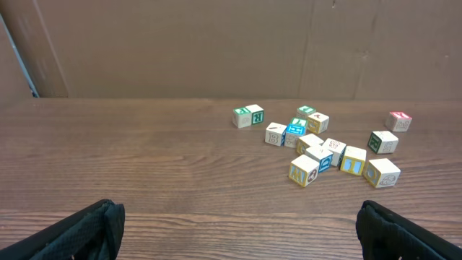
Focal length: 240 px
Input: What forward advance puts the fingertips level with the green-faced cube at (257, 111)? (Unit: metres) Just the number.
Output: 0.383
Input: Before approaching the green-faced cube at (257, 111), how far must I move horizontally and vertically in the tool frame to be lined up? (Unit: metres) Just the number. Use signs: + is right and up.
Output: [+0.052, -0.107]
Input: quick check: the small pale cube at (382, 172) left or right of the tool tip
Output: right
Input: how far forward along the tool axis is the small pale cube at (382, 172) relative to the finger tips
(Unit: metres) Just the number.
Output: 0.193
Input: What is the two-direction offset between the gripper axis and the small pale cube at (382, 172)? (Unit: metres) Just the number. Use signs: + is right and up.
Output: [+0.209, -0.122]
